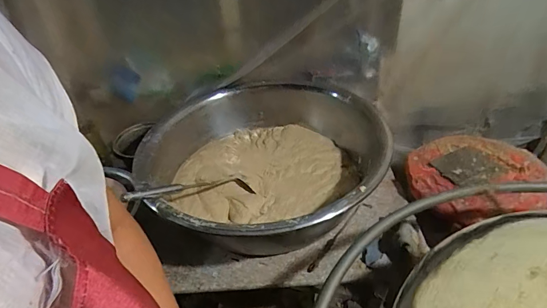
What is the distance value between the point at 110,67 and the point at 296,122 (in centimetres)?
57.6

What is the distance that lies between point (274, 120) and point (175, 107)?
12.50 inches

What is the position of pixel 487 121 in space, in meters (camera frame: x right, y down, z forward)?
(0.660, -0.101, 1.107)

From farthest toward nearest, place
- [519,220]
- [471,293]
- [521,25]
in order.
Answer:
[521,25], [519,220], [471,293]

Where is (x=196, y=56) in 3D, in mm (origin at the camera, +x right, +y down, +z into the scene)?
(-238, -299, 1110)

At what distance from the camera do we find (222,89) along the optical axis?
1094 millimetres

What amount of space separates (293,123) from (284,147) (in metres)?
0.135

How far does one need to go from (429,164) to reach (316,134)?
0.344 m

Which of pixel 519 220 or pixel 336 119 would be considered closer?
pixel 519 220

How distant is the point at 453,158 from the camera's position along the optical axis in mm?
903

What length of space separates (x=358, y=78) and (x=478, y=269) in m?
0.729

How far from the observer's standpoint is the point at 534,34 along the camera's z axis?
112.0 cm

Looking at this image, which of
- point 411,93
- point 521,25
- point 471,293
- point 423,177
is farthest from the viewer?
point 411,93

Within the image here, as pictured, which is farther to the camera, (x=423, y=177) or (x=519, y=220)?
(x=423, y=177)

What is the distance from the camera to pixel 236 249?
790 millimetres

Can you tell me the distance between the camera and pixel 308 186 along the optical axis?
89.4 centimetres

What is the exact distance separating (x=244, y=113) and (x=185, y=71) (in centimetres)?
22.3

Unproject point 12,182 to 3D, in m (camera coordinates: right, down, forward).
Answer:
(-0.121, 0.013, 0.167)

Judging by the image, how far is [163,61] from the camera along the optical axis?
1096 millimetres

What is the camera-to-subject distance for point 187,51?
43.27 inches

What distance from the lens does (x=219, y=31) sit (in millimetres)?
1090

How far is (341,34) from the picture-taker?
43.94 inches

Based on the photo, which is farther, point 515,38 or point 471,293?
point 515,38
